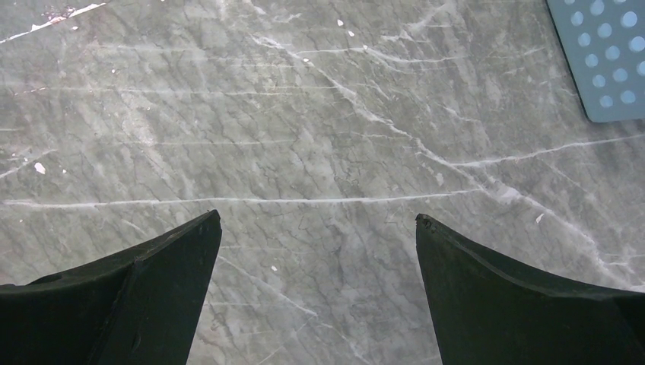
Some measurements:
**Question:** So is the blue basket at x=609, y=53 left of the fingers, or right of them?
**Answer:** right

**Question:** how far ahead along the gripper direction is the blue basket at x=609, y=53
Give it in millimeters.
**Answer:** 115 mm

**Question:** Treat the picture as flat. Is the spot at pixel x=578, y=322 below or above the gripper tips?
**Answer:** below

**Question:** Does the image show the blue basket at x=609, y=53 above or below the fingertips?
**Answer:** above

